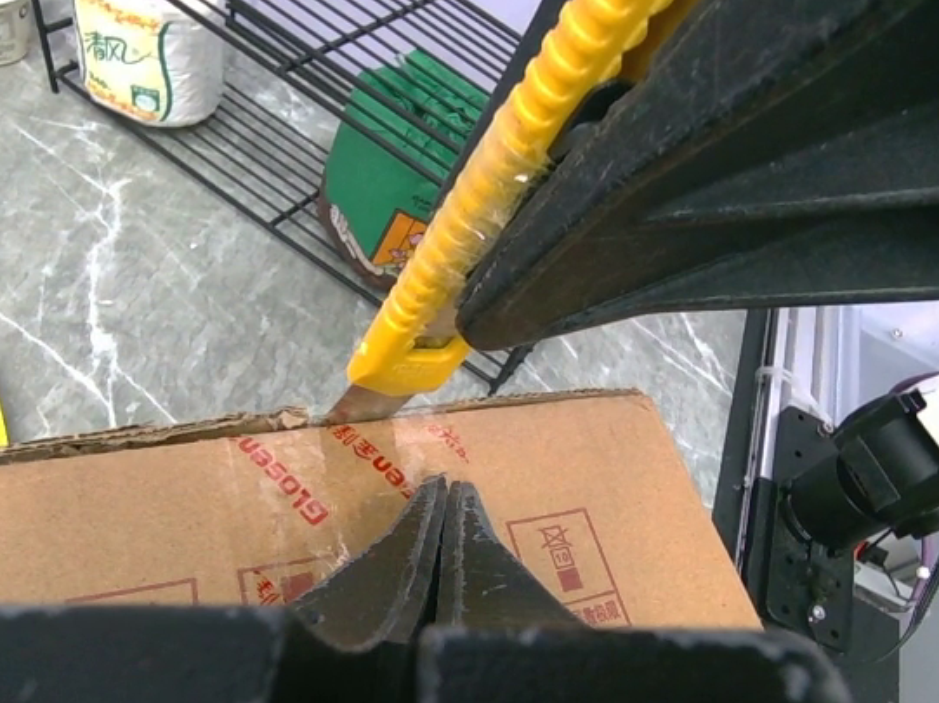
Question: In this wrist-cam shot, is the box seen at (233, 511) right of the fingers?
Answer: No

Question: How far past the fingertips, in the pointing direction, is the green packet? Answer in a sentence.
Answer: The along-axis distance from the fingertips to the green packet works out to 31.0 cm.

Question: Tell me whether the green packet sits left of the fingers.
Answer: Yes

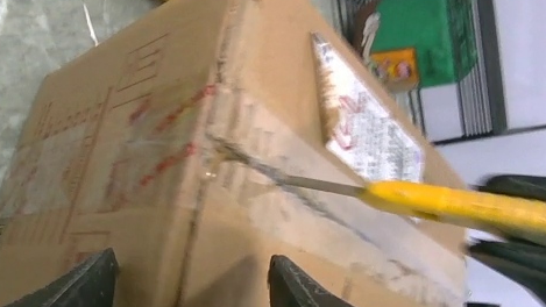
Question: In this wrist-cam shot, is the box seen at (119, 168) right of the fingers?
Answer: No

Question: How far past the fingertips, in the pointing direction, is the box seen at (119, 168)? Answer in a sentence.
Answer: The along-axis distance from the fingertips to the box seen at (119, 168) works out to 4.6 cm.

